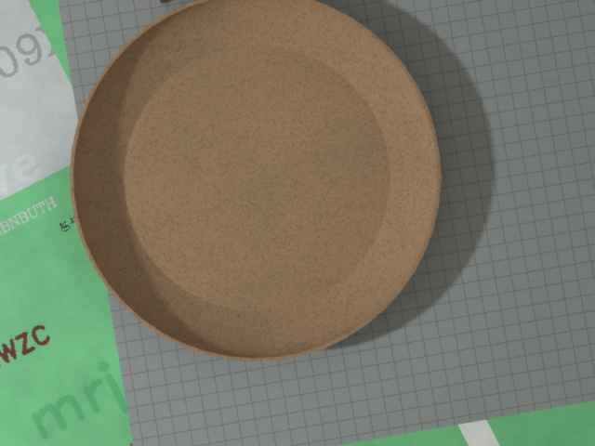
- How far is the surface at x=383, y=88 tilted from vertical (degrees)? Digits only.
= 62
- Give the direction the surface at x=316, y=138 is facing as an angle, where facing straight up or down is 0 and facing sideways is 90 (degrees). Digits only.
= 0
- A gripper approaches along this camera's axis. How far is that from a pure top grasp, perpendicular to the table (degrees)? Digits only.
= 1
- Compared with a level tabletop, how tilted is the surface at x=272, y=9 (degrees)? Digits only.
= 39
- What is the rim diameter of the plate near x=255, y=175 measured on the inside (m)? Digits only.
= 0.183
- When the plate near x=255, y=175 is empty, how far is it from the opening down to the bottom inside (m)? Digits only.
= 0.016
